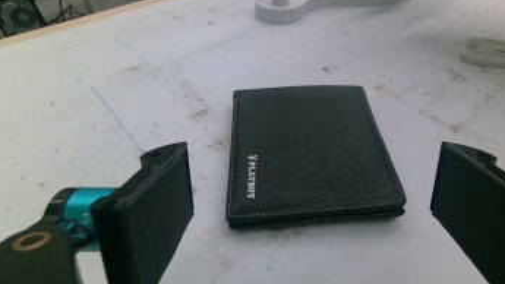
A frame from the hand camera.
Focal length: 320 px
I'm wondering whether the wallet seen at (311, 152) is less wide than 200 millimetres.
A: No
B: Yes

B

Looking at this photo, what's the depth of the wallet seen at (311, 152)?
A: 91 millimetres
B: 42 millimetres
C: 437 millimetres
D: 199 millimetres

D

